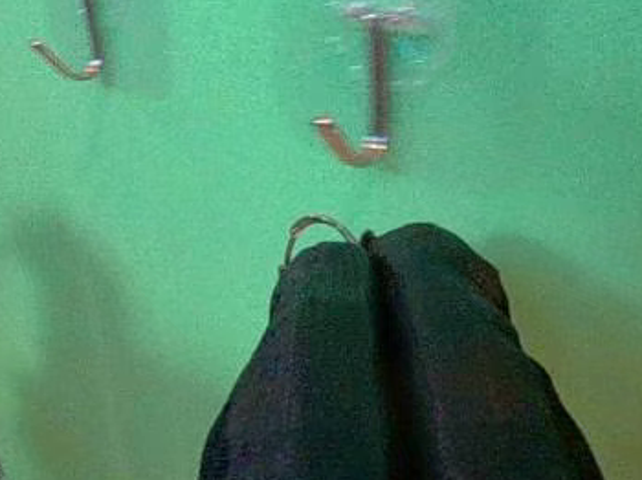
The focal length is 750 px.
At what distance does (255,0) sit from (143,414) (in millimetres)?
144

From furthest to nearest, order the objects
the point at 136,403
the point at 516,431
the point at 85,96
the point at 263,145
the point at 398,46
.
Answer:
the point at 136,403 > the point at 85,96 > the point at 263,145 > the point at 398,46 > the point at 516,431

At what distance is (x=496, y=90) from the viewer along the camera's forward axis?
110mm

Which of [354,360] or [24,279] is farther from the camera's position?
[24,279]

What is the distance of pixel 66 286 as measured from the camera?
24.2 centimetres

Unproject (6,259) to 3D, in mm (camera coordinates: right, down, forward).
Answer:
(-117, 7, 275)

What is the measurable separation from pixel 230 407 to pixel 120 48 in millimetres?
124

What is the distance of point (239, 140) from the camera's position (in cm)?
15.4

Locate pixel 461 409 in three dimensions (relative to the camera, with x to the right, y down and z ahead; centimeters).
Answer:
(1.2, 1.5, 6.6)

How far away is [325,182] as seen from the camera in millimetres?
140

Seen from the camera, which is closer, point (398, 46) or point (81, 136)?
point (398, 46)

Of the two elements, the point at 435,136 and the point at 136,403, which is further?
the point at 136,403

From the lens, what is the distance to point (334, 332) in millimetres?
73

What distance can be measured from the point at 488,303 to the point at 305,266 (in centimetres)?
2.1

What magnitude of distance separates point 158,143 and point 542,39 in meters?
0.10

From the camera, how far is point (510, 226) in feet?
0.38

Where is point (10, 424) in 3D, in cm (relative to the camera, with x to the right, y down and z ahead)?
(-14.3, 8.5, 34.6)

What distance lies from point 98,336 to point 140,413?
0.091 feet

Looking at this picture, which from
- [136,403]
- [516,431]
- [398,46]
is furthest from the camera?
[136,403]

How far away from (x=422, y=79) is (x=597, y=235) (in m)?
0.04

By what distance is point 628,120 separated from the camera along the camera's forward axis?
0.10 metres

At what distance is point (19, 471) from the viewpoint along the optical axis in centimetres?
36.5

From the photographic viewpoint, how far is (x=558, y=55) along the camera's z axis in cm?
10.1
